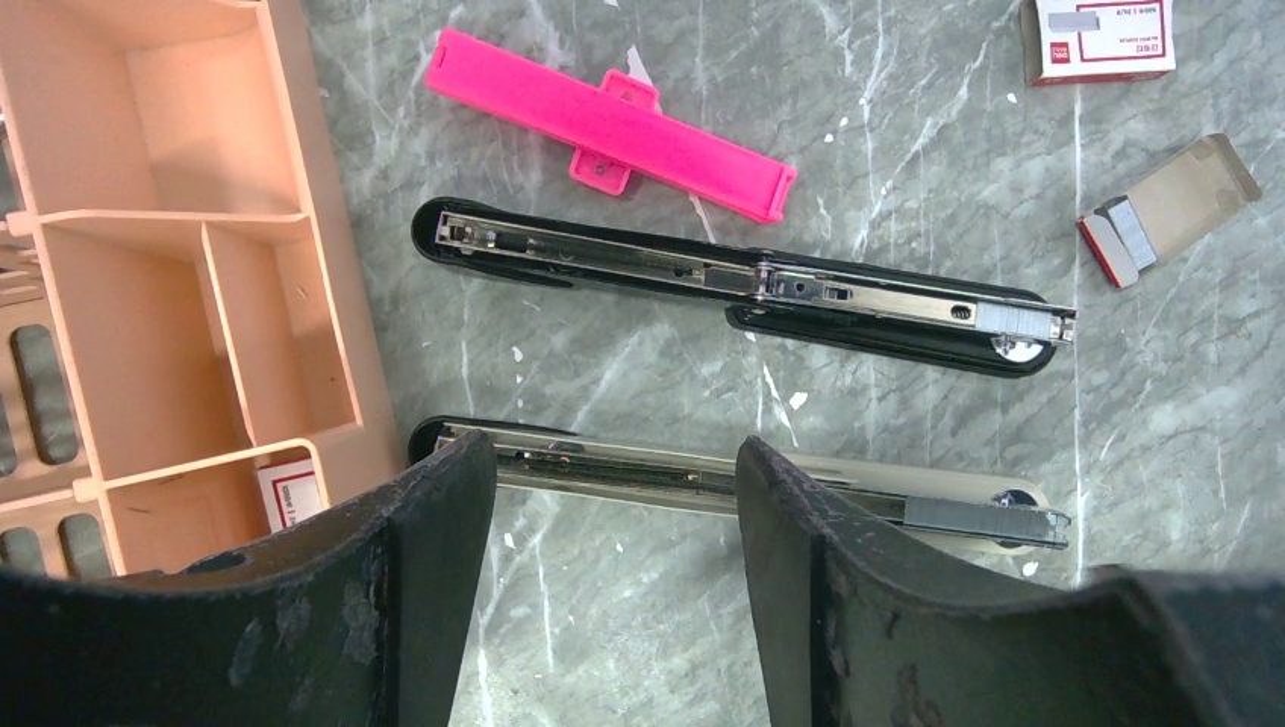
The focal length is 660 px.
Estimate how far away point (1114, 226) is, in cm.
30.4
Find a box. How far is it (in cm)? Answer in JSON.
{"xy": [1094, 41], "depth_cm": 30.1}
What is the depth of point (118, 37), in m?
0.238
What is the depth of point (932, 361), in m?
0.303
